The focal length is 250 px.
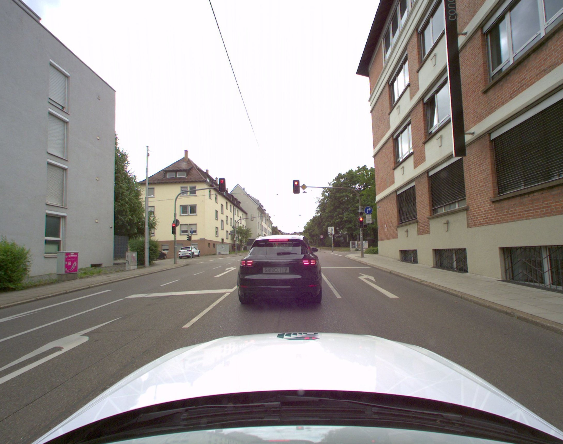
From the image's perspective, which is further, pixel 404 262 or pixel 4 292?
pixel 404 262

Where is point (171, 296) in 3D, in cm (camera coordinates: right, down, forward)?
(-319, 215, 738)

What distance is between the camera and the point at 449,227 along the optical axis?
10168mm

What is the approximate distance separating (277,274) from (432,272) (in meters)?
7.40

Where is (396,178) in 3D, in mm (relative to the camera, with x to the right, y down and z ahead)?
(7306, -2706, 15826)

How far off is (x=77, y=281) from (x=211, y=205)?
30833 mm

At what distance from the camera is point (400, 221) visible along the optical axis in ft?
50.7

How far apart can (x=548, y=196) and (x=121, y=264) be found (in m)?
23.2

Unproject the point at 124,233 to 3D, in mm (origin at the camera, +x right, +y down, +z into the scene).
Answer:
(-12252, 931, 20387)

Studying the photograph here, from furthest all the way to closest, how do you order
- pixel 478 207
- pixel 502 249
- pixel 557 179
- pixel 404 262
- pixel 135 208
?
pixel 135 208
pixel 404 262
pixel 478 207
pixel 502 249
pixel 557 179

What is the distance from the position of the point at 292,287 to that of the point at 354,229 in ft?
121

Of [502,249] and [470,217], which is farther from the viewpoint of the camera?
[470,217]

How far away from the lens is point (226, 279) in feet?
33.1

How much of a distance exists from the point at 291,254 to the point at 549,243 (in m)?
6.63

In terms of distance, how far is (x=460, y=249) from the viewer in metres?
9.66

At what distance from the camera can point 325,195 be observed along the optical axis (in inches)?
1853

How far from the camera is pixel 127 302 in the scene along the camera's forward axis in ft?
23.1

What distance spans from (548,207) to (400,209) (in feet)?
31.3

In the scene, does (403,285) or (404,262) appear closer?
(403,285)

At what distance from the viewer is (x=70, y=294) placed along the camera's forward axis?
9080mm

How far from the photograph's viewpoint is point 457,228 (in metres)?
9.67

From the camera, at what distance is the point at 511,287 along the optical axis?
6.34 meters

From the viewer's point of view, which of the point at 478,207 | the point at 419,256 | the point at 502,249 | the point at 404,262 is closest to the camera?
the point at 502,249
